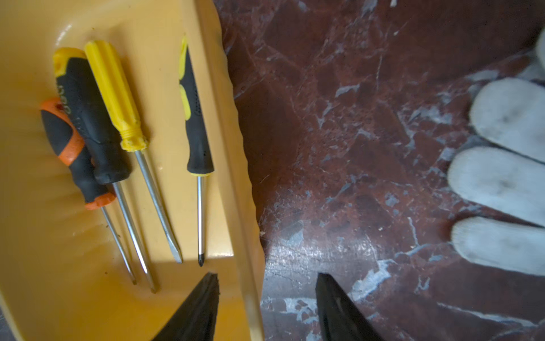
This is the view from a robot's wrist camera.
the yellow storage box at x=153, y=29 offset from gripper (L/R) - Left: 8.2cm
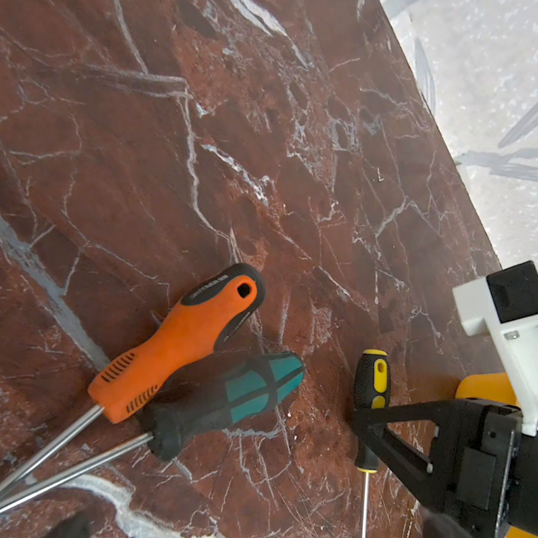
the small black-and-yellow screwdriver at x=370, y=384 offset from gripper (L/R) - Right: 8.6cm
